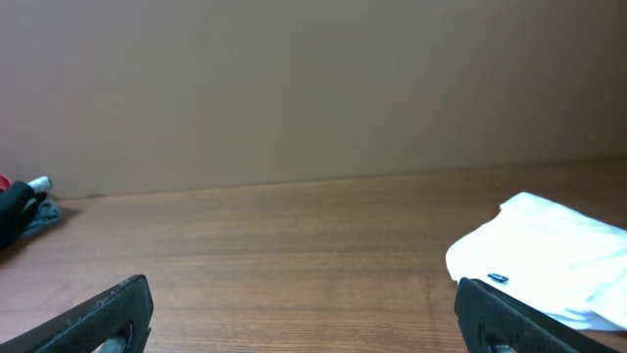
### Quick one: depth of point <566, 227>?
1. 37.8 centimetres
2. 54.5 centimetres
1.

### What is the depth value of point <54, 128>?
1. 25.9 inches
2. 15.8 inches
1.

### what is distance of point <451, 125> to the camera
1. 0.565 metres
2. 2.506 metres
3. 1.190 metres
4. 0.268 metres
1.

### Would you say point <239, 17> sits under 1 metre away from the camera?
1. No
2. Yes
2.

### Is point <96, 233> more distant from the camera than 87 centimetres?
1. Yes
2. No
2.

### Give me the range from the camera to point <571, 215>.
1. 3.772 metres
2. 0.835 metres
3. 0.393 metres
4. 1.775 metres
3.

